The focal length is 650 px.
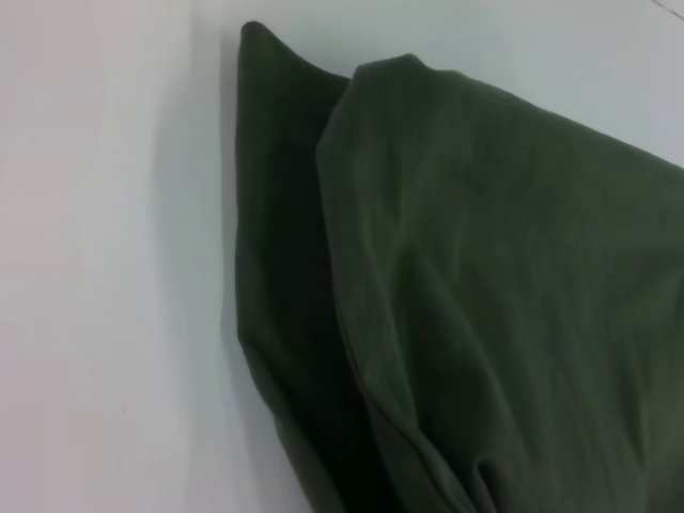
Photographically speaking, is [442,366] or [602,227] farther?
[602,227]

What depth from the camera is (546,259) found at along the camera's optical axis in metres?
0.264

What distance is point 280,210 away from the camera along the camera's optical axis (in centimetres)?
21.1

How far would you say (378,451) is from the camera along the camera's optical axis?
0.201 m

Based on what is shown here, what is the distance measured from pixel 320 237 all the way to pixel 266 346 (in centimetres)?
4.2

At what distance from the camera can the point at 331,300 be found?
0.695 ft

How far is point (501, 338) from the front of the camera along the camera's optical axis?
236 mm

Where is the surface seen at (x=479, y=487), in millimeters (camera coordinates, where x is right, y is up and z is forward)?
(44, -70, 202)

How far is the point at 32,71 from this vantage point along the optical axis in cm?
18.6

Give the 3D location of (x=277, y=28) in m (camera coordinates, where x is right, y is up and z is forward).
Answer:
(-0.021, 0.084, 0.237)

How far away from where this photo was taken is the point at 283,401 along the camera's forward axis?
196 mm

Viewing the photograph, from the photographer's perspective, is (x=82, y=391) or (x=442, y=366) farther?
(x=442, y=366)

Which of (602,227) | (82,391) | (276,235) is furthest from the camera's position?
(602,227)

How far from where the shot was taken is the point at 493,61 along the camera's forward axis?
0.297m

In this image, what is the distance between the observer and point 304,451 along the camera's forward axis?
196mm

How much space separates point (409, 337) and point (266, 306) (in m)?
0.048

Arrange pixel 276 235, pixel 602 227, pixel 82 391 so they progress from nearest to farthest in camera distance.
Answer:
pixel 82 391
pixel 276 235
pixel 602 227

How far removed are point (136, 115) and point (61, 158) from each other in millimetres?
27

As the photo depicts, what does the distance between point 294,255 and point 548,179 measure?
0.398ft

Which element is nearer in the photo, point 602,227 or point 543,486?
point 543,486

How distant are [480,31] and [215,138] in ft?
0.494

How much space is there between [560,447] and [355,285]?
0.105 metres

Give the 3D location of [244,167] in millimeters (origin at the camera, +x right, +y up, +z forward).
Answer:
(-29, 30, 210)
